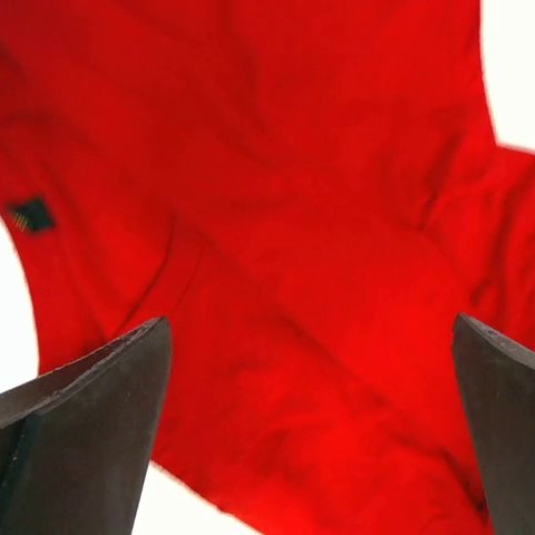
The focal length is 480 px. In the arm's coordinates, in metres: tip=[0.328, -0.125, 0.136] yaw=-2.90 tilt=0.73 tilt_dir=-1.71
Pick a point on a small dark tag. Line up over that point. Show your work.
Small dark tag: pixel (30, 215)
Where the gripper would land: (243, 259)
Offset right in the picture ≈ -0.099 m
Offset up in the picture ≈ 0.028 m
Picture right, in the arm's axes = (cos(yaw), sin(yaw)) = (cos(-2.90), sin(-2.90)) = (-0.971, -0.239)
Picture up, in the arm's axes = (-sin(yaw), cos(yaw)) = (0.239, -0.971)
Move = offset right · picture right + offset up · picture up = -0.099 · (-0.971, -0.239) + 0.028 · (0.239, -0.971) = (0.103, -0.004) m
New position = tip + move = (0.328, -0.125) + (0.103, -0.004) = (0.431, -0.129) m
Distance to move = √(0.103² + (-0.004)²) = 0.103 m
Lined up before moving (within 0.02 m)? 0.103 ≥ 0.02, so no
